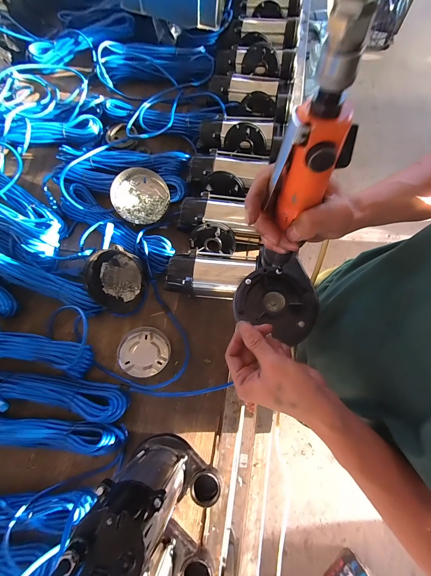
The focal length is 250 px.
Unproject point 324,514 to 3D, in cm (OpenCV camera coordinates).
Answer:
(51.2, 105.5, 111.1)

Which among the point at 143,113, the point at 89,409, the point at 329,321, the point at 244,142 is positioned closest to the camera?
the point at 329,321

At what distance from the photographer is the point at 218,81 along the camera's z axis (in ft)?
2.34

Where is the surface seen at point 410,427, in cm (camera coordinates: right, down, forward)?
(19.8, 14.2, 23.9)

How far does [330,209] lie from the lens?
8.17 inches

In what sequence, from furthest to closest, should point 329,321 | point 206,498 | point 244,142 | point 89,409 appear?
point 244,142, point 89,409, point 206,498, point 329,321

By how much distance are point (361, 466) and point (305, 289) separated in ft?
0.69

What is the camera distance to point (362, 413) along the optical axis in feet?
0.97

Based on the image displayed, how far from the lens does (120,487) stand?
0.33m

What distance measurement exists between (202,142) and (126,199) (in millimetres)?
252

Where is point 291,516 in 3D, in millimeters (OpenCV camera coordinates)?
(350, 1030, 1086)

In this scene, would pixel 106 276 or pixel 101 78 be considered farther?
pixel 101 78

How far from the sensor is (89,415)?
508mm

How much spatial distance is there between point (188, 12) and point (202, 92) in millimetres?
257

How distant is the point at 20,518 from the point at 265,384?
21.78 inches

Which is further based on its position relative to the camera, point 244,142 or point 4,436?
point 244,142

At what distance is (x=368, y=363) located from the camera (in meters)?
0.29

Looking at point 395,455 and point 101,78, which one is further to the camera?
point 101,78

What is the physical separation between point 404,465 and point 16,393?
0.68 meters

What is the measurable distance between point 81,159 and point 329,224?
29.34 inches

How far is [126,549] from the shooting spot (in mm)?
269

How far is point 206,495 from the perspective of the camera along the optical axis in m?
0.45

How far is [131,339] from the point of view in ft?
1.89
